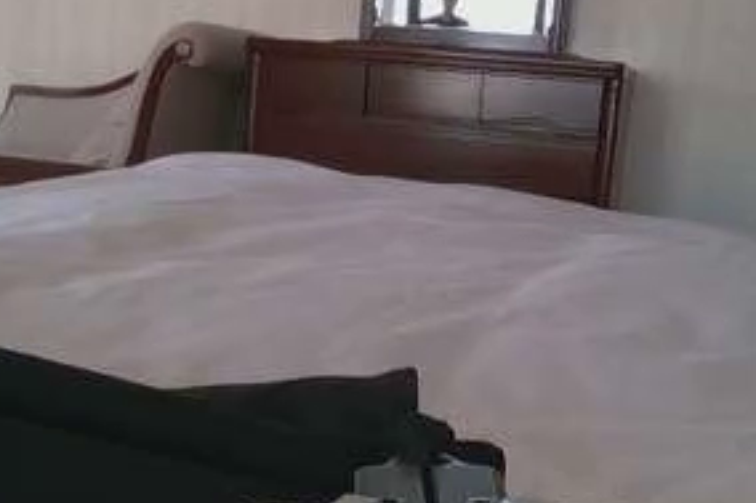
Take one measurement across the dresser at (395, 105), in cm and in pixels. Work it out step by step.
Real span ≈ 114.1 cm
Edges: (248, 85), (615, 135)
Span in pixels = √((615 − 248)² + (135 − 85)²) = 370 px
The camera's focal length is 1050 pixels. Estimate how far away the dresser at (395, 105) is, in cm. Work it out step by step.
Distance from the camera = focal length × real span / span in pixels = 1050 × 114.1 / 370 = 323.8 cm
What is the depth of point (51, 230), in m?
0.83
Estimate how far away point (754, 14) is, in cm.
327.1
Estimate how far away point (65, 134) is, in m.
3.86
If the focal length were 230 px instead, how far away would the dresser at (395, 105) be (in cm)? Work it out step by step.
Distance from the camera = focal length × real span / span in pixels = 230 × 114.1 / 370 = 70.9 cm
